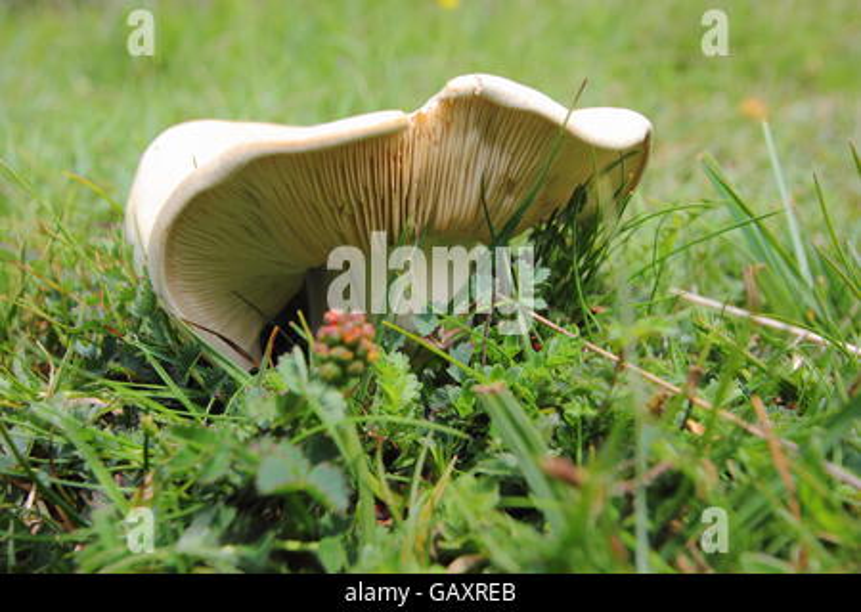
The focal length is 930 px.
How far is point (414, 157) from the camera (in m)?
0.175
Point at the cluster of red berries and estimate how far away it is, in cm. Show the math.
Position in the image: (345, 347)
Edge pixels: (337, 383), (351, 314)
Size in pixels = √((351 − 337)² + (383 − 314)²) = 70 px
Actual size ≈ 1.1 cm
Distance from the camera = focal length × actual size / size in pixels = 930 × 1.1 / 70 = 14.6 cm
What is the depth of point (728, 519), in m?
0.142
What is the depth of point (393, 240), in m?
0.192
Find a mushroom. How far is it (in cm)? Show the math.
Position in the image: (349, 190)
Edge pixels: (138, 247), (647, 121)
Size in pixels = √((647 − 138)² + (247 − 121)²) = 524 px
Actual size ≈ 10.1 cm
Distance from the camera = focal length × actual size / size in pixels = 930 × 10.1 / 524 = 17.9 cm
